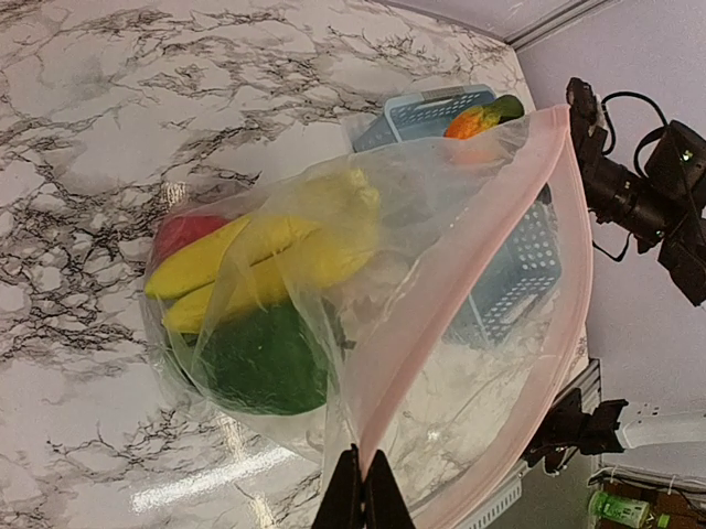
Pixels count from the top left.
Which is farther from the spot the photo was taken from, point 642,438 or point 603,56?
point 603,56

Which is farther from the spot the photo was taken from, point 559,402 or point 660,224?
point 559,402

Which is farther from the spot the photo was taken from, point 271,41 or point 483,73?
point 483,73

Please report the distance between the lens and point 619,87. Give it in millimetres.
533 mm

